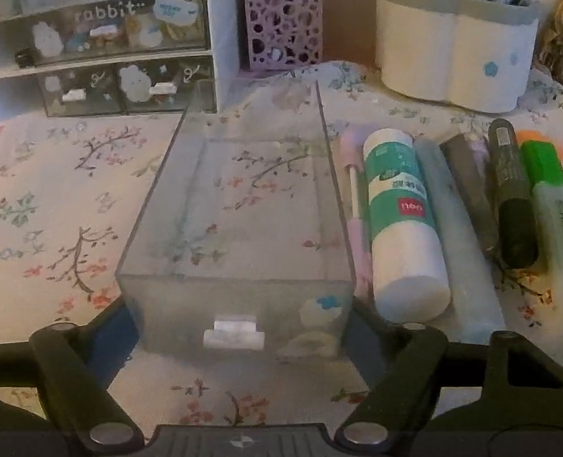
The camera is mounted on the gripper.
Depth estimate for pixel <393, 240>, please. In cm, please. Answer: Pixel <393, 240> sits about 16.1 centimeters away.
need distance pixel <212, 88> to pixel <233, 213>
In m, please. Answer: About 0.119 meters, straight-line.
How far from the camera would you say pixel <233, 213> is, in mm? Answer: Around 213 millimeters.
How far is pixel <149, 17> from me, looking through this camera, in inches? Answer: About 10.0 inches.
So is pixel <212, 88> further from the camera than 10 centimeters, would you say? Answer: Yes.
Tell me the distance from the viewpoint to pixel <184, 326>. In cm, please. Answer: Approximately 12.2 centimeters.
